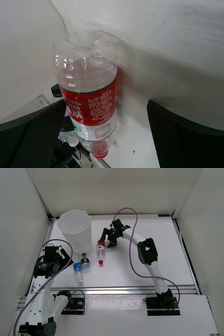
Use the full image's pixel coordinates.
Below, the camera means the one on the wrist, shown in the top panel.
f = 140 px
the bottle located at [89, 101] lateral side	left
